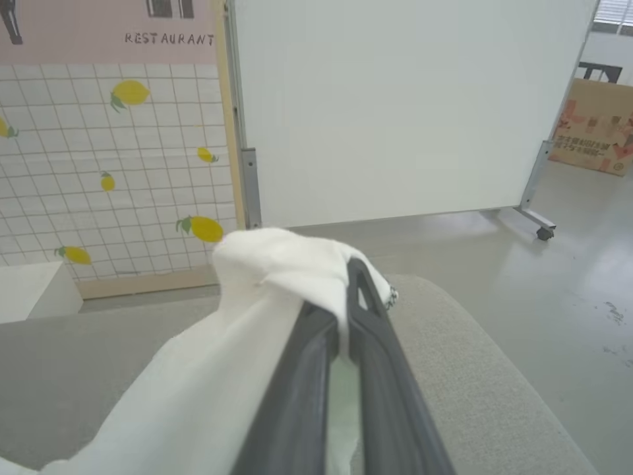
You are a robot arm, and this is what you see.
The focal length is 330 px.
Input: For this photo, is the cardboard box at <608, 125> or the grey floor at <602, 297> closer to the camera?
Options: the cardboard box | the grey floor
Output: the grey floor
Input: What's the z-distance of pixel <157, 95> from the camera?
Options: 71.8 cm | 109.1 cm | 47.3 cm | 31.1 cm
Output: 71.8 cm
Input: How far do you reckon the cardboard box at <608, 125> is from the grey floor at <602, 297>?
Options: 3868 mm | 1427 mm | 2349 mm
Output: 1427 mm
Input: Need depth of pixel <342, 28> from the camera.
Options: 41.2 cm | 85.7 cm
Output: 85.7 cm
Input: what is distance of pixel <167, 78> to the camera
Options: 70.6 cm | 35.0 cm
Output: 70.6 cm
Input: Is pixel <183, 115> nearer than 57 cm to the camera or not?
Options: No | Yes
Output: No
